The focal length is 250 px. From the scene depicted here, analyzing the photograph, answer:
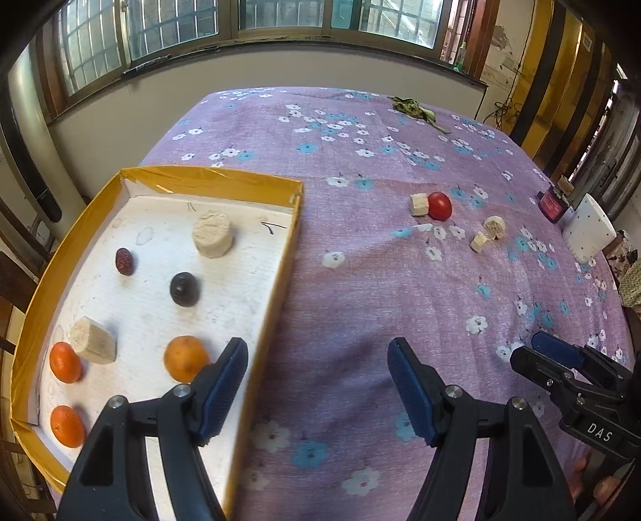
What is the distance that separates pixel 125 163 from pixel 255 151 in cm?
150.7

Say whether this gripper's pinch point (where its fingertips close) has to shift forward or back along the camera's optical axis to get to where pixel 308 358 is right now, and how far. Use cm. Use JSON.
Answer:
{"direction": "forward", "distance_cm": 3.4}

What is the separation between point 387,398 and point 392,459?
0.05 m

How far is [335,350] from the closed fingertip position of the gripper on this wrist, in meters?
0.04

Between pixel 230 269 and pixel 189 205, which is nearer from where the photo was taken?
pixel 230 269

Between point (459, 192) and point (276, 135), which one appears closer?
point (459, 192)

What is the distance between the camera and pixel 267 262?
203mm

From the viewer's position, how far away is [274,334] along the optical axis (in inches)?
6.74

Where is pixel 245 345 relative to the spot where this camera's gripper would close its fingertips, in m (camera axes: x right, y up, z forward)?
(-0.034, 0.002, -0.019)

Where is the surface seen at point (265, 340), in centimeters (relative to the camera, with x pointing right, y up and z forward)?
(-3.0, -3.8, 14.1)

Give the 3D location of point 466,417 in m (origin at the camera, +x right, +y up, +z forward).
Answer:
(0.048, -0.045, 0.058)

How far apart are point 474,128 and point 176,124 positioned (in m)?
0.72

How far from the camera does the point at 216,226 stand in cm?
18.5

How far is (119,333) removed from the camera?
0.495ft

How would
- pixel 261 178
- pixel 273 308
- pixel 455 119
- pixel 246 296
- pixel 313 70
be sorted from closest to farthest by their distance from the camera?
1. pixel 273 308
2. pixel 246 296
3. pixel 261 178
4. pixel 455 119
5. pixel 313 70

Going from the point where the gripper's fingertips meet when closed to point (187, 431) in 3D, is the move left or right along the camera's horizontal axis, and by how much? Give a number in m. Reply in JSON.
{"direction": "left", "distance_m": 0.037}

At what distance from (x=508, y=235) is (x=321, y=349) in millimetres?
282

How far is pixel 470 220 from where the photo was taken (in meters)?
0.25

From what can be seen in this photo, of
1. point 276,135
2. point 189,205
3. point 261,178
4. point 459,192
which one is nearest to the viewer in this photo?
point 261,178

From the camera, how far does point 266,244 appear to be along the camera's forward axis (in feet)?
0.70

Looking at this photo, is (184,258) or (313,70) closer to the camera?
(184,258)

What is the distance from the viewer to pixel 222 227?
7.28 inches

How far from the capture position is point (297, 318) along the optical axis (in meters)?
0.18

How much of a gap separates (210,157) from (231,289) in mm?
219

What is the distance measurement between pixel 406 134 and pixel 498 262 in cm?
28.4

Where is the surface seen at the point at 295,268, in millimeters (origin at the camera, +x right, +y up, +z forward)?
(-17, 6, 202)

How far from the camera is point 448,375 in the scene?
0.526 feet
